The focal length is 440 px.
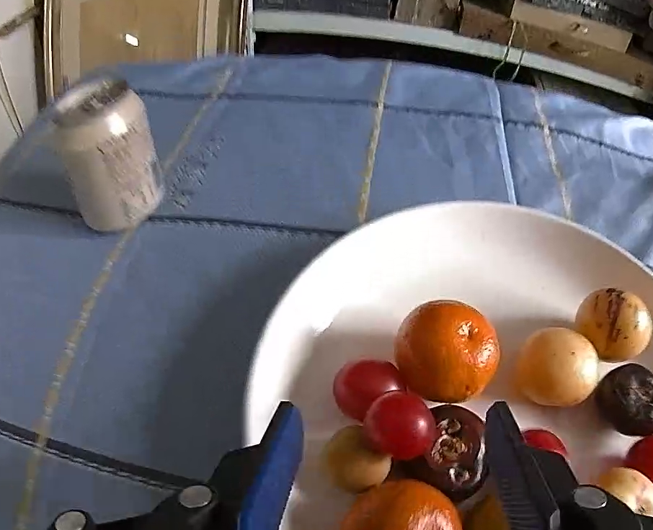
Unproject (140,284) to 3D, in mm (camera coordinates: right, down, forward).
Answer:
(-115, 10, 256)

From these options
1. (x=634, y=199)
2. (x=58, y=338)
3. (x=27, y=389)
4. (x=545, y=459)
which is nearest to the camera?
(x=545, y=459)

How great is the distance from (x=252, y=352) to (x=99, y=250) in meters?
0.137

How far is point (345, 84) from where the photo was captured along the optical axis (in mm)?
402

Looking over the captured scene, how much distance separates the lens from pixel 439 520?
13.2 cm

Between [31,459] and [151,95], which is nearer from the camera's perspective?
[31,459]

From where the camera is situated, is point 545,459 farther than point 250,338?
No

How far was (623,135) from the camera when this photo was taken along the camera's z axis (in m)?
0.378

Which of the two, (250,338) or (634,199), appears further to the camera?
(634,199)

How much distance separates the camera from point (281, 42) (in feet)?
3.859

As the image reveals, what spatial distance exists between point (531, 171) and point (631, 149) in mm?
154

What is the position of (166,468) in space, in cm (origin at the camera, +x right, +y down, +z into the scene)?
(-8.0, 9.4, 18.7)

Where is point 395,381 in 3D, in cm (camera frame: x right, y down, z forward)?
(2.9, 5.0, 18.3)

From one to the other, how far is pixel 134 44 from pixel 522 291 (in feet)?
3.885

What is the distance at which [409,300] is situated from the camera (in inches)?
9.38

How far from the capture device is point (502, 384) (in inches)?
8.16

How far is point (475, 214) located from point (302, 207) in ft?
0.374

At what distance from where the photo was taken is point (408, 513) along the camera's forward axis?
0.132m

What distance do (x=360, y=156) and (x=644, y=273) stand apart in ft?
0.725

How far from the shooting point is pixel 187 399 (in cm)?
21.0

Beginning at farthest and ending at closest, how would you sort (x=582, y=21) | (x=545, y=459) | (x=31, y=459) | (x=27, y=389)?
(x=582, y=21)
(x=27, y=389)
(x=31, y=459)
(x=545, y=459)

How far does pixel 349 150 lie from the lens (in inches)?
13.36
